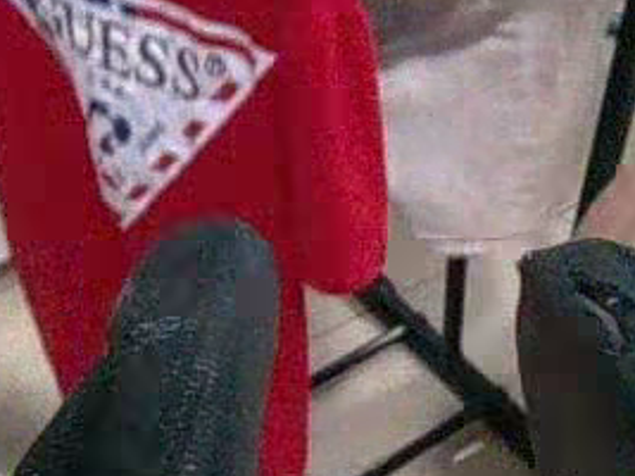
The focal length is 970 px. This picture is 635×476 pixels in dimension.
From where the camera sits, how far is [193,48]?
0.551 metres

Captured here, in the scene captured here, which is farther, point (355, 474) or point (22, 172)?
point (355, 474)

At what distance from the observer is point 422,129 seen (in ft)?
2.450

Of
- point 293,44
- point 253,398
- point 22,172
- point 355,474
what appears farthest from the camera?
point 355,474

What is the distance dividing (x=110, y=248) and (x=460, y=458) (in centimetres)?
48.7

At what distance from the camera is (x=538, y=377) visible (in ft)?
0.301

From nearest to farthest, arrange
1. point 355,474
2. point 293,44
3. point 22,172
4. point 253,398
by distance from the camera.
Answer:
point 253,398
point 293,44
point 22,172
point 355,474

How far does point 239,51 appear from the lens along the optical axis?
53.6cm

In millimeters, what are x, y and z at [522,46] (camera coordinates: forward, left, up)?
(687, -145, 136)

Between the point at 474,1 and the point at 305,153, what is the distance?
0.616 ft

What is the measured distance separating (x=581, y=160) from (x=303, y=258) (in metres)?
0.254

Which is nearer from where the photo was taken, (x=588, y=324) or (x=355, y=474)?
(x=588, y=324)

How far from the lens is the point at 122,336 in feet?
0.262

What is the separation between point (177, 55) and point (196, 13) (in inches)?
1.37

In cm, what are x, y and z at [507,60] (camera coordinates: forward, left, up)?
(69.7, -13.7, 12.8)

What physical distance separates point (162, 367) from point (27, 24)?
1.899 feet

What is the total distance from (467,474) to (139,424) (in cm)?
97.7

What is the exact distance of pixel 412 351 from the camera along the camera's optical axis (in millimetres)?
1122

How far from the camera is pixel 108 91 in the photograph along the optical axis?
23.63 inches

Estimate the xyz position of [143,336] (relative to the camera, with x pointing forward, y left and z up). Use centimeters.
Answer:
(7.7, 1.4, -0.8)

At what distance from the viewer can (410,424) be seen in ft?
3.442

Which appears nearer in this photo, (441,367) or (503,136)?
(503,136)

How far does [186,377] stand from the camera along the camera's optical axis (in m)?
0.072
